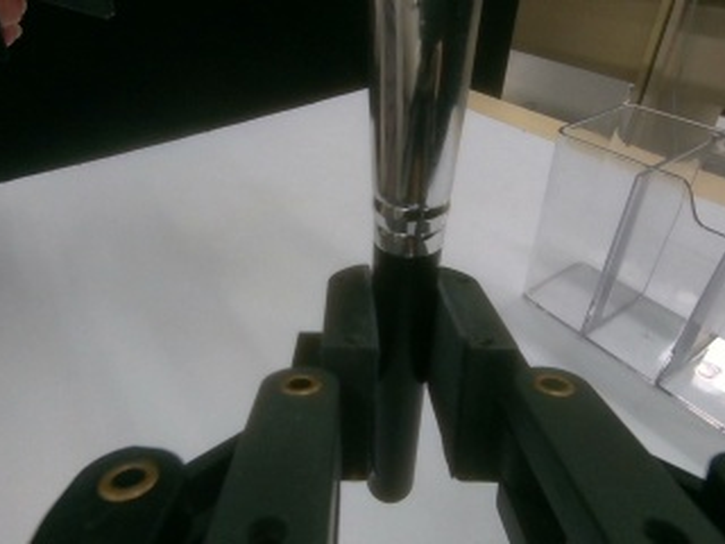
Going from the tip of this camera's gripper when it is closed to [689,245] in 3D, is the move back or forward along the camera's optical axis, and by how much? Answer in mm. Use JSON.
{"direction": "forward", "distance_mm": 86}

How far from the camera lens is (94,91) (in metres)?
0.859

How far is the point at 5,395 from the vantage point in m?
0.239

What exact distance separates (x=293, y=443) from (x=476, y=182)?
0.372 metres

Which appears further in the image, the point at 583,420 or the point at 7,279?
the point at 7,279

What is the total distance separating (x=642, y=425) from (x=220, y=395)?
195mm

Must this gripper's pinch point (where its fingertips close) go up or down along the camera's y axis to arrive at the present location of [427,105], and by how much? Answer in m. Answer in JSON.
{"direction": "up", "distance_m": 0.027}

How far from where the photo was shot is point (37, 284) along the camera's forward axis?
30.6 centimetres

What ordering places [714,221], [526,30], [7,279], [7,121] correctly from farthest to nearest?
[526,30] → [7,121] → [7,279] → [714,221]

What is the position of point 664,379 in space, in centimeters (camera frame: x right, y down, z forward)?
(14.2, 5.1, 23.3)

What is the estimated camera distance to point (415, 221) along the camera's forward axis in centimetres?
7.0

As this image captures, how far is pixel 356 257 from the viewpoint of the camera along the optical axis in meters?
0.326

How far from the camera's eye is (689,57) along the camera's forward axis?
1397mm

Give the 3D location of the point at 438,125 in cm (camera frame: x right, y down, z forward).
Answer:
(1.0, -1.9, 6.3)

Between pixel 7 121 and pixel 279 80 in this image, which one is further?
pixel 279 80

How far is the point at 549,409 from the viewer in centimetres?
6.3

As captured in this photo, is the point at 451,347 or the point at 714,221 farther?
the point at 714,221

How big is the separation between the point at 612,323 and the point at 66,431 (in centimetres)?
26.6

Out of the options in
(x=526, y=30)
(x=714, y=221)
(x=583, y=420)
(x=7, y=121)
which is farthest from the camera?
(x=526, y=30)

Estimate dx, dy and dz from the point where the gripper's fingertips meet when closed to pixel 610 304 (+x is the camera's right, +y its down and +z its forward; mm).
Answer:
(115, 10, 130)

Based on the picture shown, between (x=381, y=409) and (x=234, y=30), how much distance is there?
0.987m

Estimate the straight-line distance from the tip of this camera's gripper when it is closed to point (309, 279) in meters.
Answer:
0.199

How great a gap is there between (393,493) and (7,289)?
307 millimetres

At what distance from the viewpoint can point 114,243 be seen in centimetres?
34.1

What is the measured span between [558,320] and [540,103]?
1854 mm

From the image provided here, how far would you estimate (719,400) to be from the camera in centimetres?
21.5

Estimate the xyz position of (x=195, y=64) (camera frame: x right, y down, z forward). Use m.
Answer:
(-0.311, -0.388, 0.911)
